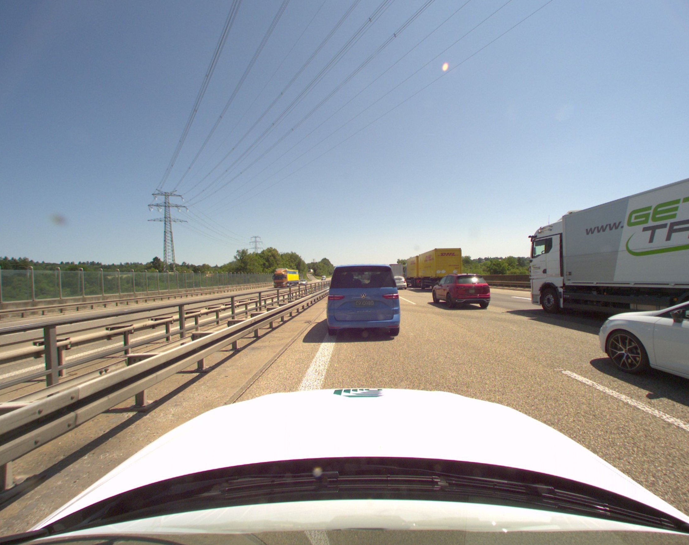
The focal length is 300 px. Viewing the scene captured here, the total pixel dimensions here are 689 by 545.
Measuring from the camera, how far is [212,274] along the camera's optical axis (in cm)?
5101

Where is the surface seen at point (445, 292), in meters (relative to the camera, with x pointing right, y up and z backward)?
(5.08, -0.99, -14.84)

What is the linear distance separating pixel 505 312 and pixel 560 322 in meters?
2.92

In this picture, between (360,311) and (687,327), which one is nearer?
(687,327)

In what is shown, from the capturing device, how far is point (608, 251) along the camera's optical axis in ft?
28.5

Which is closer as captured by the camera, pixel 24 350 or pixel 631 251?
pixel 24 350

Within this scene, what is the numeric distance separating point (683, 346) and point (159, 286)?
42920mm

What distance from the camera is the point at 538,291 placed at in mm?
12140

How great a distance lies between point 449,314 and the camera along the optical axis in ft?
38.0

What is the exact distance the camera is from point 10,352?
4455 mm

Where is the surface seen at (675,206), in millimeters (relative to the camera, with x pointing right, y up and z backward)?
(7909, 1554, -6879)

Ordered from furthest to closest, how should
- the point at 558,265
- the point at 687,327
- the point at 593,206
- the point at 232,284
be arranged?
the point at 232,284 → the point at 558,265 → the point at 593,206 → the point at 687,327

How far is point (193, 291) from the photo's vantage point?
147ft

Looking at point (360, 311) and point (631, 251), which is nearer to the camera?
point (360, 311)

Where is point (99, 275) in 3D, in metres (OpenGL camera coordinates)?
(-23.10, -0.33, -29.07)

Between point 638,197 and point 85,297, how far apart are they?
3666 cm

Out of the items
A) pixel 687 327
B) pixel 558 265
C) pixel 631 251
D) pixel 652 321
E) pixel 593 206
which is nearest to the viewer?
pixel 687 327

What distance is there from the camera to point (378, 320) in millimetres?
7236

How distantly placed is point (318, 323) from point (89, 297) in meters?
28.2

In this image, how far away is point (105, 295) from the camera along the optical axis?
96.1 ft

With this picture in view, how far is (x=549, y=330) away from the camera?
25.4 feet

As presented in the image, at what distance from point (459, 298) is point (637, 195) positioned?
6.90m

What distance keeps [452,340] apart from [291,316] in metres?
6.41
